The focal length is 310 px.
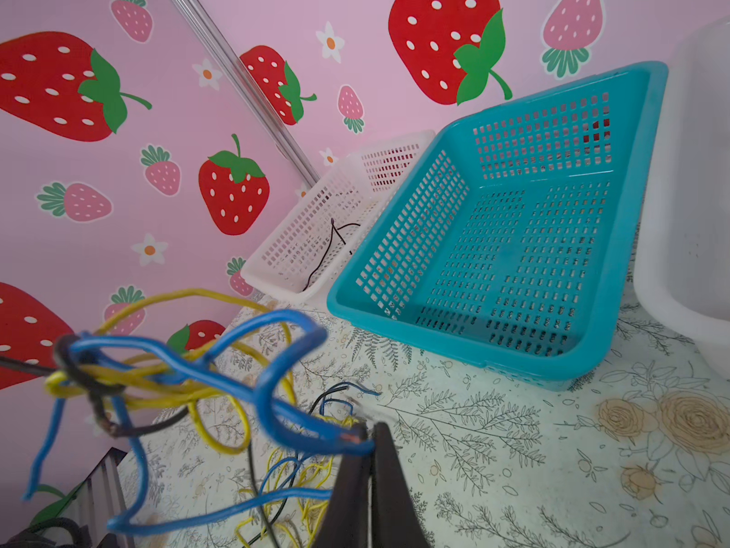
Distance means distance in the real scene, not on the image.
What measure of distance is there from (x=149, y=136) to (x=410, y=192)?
56.8 cm

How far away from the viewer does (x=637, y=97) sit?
12.27 inches

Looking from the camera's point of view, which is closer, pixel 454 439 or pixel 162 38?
pixel 454 439

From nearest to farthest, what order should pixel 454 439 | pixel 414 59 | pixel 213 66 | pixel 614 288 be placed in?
1. pixel 614 288
2. pixel 454 439
3. pixel 414 59
4. pixel 213 66

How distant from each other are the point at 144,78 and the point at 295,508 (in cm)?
76.2

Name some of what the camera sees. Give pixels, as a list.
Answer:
- blue cable (308, 444)

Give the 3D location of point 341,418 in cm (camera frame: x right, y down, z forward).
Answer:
(-2.8, 16.0, 36.8)

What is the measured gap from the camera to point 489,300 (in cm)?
35.1

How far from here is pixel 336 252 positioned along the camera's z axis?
0.626 metres

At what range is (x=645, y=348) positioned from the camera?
244 mm

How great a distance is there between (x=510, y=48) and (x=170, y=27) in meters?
0.680

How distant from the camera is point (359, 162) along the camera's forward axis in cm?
66.8

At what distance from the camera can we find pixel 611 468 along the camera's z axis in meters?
0.213

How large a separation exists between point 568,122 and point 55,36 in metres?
0.831

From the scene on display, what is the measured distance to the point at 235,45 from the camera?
69.1 cm

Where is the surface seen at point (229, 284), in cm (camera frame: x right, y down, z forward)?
(-33.0, 2.3, 75.6)

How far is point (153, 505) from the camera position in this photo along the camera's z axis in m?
0.454

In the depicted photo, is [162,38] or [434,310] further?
[162,38]
